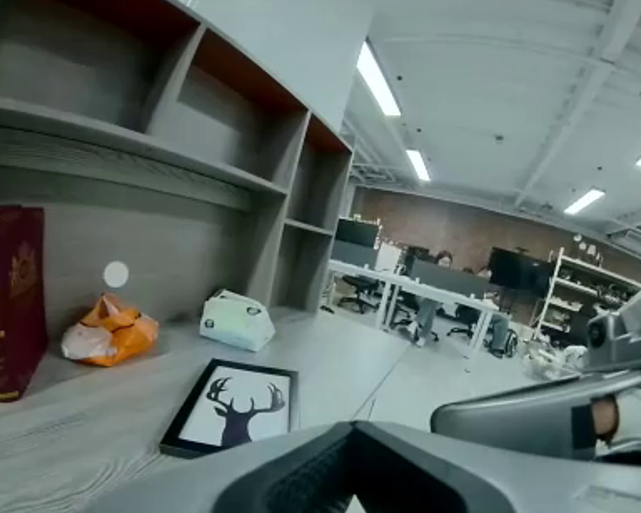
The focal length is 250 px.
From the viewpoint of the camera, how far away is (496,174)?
12.327 ft

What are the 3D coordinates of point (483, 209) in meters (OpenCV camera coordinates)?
(3.233, -1.051, 4.526)

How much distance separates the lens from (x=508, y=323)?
122.53 inches

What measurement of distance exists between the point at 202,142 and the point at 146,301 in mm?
354

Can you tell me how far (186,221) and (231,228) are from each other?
0.126m

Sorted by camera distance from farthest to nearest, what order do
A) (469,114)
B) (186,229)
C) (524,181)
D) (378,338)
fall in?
(524,181) > (469,114) > (378,338) > (186,229)

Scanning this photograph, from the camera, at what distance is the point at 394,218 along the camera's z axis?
524.7 centimetres

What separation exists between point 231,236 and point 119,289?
29.2cm

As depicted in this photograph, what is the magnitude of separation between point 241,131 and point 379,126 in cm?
357.0

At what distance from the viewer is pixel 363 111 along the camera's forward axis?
10.929 feet

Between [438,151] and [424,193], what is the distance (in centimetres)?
124.1

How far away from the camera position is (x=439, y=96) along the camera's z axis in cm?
254.6

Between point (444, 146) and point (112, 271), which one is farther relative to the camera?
point (444, 146)

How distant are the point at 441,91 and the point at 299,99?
2.788m

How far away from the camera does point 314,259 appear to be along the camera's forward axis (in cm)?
84.4

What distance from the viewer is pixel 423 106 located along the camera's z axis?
112.28 inches

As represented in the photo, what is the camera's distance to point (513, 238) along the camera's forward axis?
13.779ft

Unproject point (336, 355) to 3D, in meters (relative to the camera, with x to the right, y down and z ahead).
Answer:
(0.034, 0.222, 0.538)

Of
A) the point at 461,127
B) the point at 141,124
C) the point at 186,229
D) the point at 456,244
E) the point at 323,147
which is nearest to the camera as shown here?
the point at 141,124

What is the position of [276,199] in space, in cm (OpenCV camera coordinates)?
(-10.6, -13.8, 61.1)

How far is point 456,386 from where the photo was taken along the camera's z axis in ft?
6.193

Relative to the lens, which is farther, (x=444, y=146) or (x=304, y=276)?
(x=444, y=146)

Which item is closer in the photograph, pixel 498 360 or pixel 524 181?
pixel 498 360
